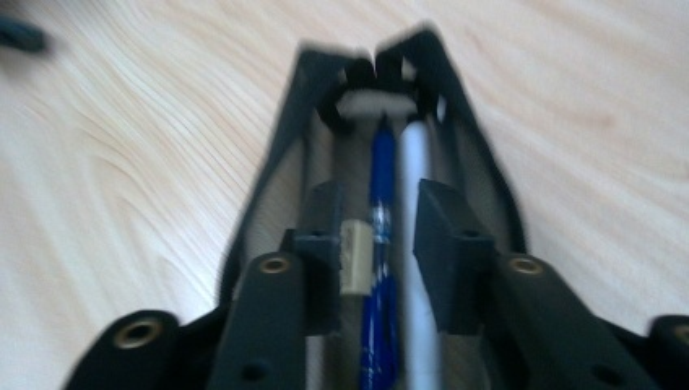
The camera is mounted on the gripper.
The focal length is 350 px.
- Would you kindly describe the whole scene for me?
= A dark case lies on a surface with a light wood grain, and a blue pen, a white stick-like item and a small cream-coloured block can be seen inside it. The black jaws of a gripper reach in from the bottom of the view, and part of a dark object shows at the upper left. The picture is somewhat blurry.
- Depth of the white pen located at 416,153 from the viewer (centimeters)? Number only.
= 17.8
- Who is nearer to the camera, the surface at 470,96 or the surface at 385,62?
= surface at 385,62
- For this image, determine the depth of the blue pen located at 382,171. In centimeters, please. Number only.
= 18.1
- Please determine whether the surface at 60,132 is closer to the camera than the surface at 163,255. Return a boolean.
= false
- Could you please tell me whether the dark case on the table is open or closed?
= The case is open.
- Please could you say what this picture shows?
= It shows a robot gripper's black fingers over a dark case of stationery-like items on a light wood-grain surface.
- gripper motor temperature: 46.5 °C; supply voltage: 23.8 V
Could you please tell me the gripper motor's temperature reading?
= The gripper motor temperature reads 46.5 °C.
